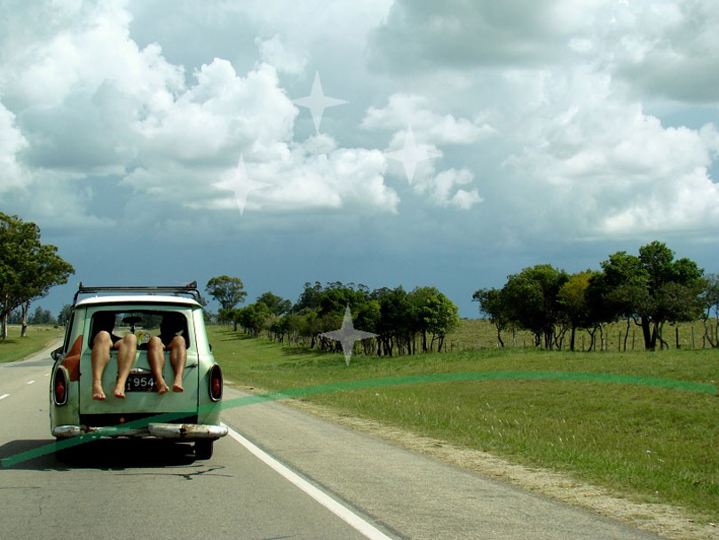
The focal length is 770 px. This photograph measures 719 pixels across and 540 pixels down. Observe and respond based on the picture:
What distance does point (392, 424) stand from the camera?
51.2 ft

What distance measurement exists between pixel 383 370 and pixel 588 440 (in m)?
30.6

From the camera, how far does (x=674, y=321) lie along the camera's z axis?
185ft

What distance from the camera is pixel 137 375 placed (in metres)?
9.76

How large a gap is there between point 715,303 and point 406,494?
5638cm

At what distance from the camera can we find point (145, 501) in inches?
314

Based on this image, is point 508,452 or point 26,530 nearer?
point 26,530

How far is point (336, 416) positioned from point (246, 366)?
140 ft

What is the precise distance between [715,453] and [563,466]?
822cm

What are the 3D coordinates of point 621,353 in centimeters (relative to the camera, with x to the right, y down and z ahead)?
(1538, 492, 4531)

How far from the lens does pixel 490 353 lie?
54.3 m

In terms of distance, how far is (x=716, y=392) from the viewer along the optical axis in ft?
83.3

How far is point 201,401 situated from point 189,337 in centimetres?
89

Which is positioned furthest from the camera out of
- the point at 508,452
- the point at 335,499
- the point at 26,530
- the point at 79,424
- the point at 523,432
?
the point at 523,432

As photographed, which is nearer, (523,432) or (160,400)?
(160,400)

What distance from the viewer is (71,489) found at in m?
8.61

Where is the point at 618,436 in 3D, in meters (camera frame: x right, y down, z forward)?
(6.56, 4.22, 19.61)

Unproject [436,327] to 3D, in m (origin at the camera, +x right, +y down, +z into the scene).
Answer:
(7.44, 5.55, 74.94)

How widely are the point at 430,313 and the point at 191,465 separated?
65379 mm

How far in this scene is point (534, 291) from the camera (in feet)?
227

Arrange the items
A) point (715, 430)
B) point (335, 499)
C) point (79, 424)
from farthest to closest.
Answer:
point (715, 430) > point (79, 424) > point (335, 499)

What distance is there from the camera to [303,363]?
62.6 metres

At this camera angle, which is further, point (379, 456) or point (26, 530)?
point (379, 456)
